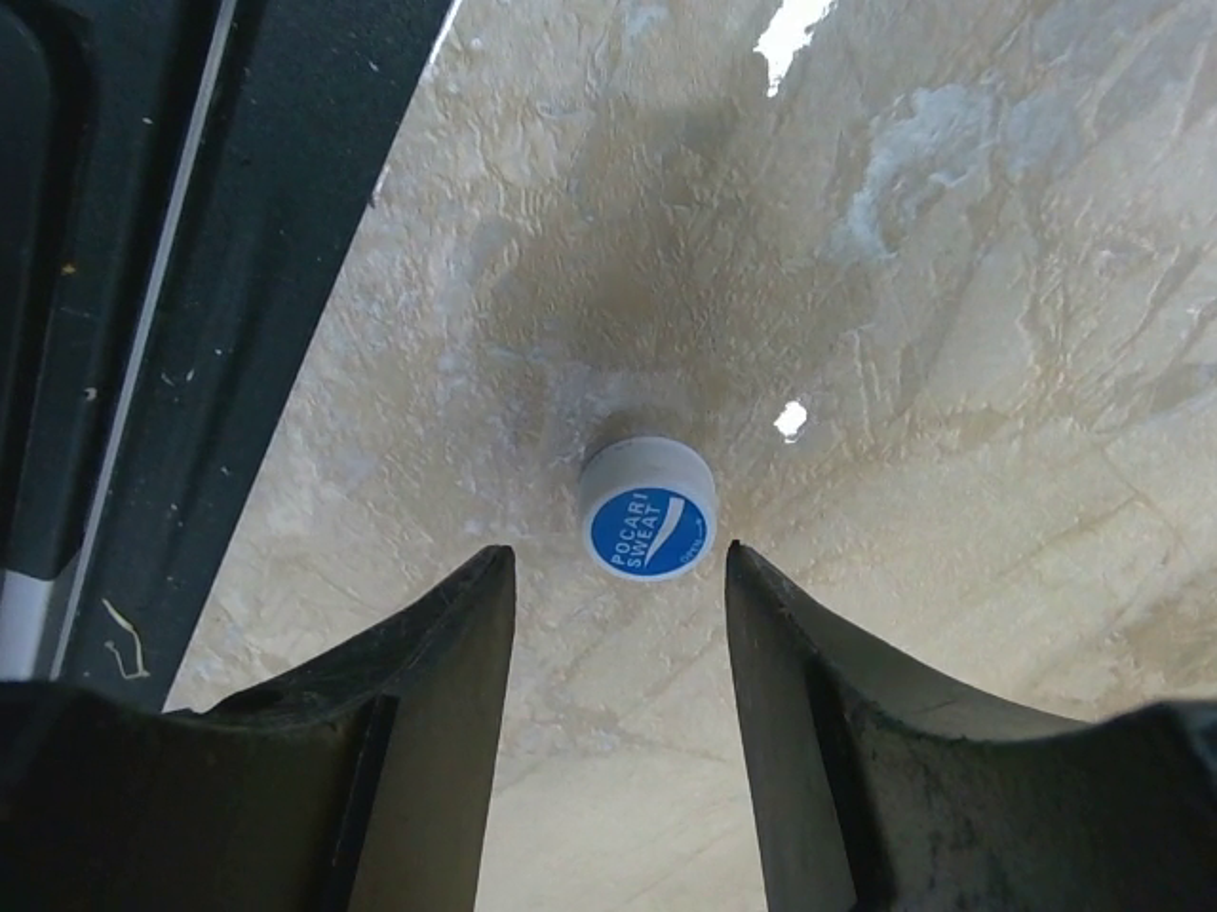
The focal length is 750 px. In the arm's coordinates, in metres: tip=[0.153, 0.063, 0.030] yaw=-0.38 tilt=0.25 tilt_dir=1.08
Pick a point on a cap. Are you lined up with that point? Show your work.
Cap: pixel (649, 512)
Where the gripper would land: (615, 535)
Error right in the image ≈ 0.007 m
Error up in the image ≈ 0.005 m
Image right, in the arm's axes = (cos(yaw), sin(yaw)) = (cos(-0.38), sin(-0.38)) = (0.929, -0.371)
Image up, in the arm's axes = (-sin(yaw), cos(yaw)) = (0.371, 0.929)
Move = error right × image right + error up × image up = 0.007 × (0.929, -0.371) + 0.005 × (0.371, 0.929) = (0.008, 0.002) m
New position = tip + move = (0.153, 0.063) + (0.008, 0.002) = (0.161, 0.065) m
Length of the move = √(0.008² + 0.002²) = 0.008 m
Lined up (within 0.02 m)? 0.008 < 0.02, so yes
